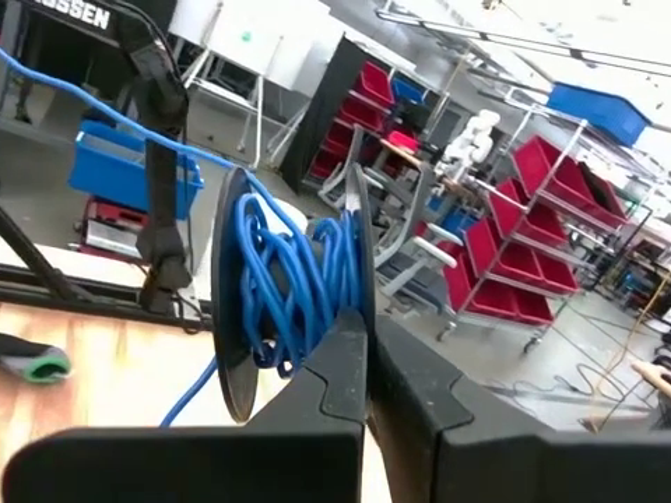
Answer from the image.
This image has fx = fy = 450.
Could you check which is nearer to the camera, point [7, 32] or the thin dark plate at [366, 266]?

thin dark plate at [366, 266]

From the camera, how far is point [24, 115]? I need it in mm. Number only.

2329

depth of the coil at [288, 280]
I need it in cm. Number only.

12.3

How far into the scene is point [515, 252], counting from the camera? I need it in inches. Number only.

131.4

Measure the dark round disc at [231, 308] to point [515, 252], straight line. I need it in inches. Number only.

137.2

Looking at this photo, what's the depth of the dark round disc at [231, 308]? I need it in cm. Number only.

12.0

